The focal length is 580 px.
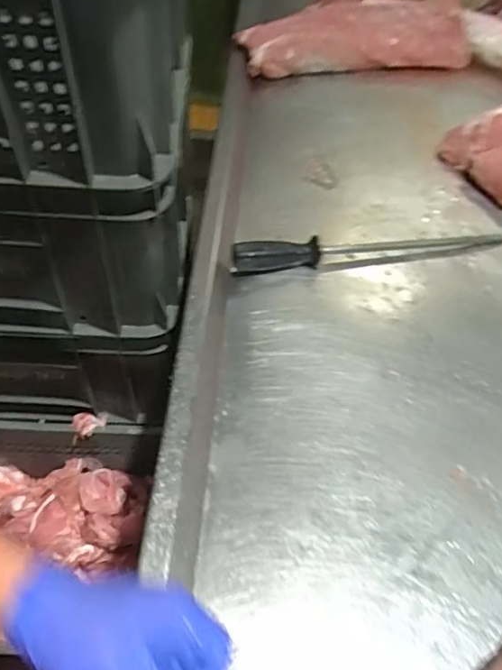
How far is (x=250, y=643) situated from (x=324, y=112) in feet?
2.88

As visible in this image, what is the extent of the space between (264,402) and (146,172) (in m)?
0.28

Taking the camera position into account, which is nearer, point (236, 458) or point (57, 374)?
point (236, 458)

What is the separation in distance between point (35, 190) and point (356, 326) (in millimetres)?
404

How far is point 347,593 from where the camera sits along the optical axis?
1.742 feet

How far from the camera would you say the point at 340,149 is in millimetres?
978

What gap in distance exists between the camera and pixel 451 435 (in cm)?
64.8

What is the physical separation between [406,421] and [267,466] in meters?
0.17

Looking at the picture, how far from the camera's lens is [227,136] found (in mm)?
966

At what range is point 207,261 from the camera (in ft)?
2.54

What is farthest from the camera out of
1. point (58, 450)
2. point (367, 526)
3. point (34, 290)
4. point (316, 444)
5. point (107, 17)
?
point (58, 450)

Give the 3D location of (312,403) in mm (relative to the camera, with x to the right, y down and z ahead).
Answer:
(70, 79, 664)

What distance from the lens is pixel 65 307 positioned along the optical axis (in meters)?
0.78

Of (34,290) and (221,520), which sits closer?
(221,520)

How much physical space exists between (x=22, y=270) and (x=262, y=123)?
20.33 inches

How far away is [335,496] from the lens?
0.59 m

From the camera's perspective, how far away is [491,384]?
27.25 inches

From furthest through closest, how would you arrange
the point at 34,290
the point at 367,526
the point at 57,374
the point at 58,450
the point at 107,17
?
the point at 58,450, the point at 57,374, the point at 34,290, the point at 367,526, the point at 107,17

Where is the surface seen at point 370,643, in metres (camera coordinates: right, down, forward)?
(0.107, 0.275, 0.505)

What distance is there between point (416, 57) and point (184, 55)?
0.61 metres

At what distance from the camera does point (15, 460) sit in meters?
1.06

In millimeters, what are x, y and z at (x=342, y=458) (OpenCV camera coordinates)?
(99, 133, 619)
